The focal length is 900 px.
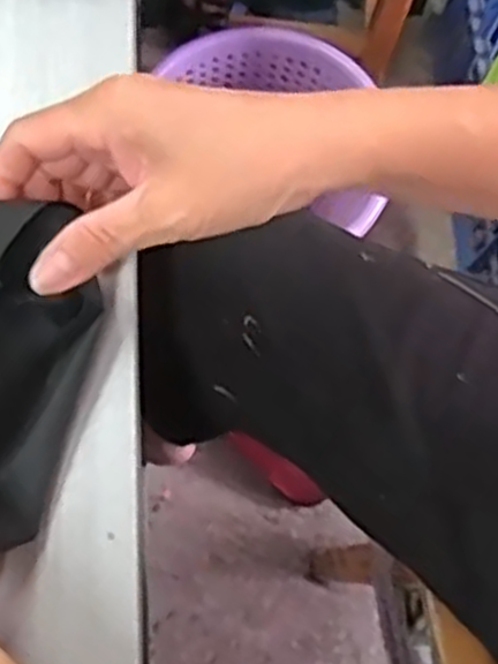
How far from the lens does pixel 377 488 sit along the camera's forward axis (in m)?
0.499

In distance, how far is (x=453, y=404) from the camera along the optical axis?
48.1cm

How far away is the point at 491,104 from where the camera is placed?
358 millimetres

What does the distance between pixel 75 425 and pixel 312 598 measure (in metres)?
0.760

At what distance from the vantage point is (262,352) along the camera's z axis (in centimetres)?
48.3

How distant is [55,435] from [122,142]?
133 mm

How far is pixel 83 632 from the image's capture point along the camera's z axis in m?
0.366

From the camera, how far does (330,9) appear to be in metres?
1.251

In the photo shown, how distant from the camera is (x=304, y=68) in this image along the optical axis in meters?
0.986

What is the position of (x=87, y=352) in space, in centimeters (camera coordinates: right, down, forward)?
(-7.3, 0.9, 40.1)

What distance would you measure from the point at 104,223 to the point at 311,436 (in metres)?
0.202

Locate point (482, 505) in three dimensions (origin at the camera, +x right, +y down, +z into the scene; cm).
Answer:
(11.6, 8.7, 48.7)

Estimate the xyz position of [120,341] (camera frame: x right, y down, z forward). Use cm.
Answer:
(-5.8, 0.4, 40.5)

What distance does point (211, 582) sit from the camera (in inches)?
42.84

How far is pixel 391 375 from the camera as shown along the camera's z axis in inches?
19.01

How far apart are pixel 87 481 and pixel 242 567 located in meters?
0.741
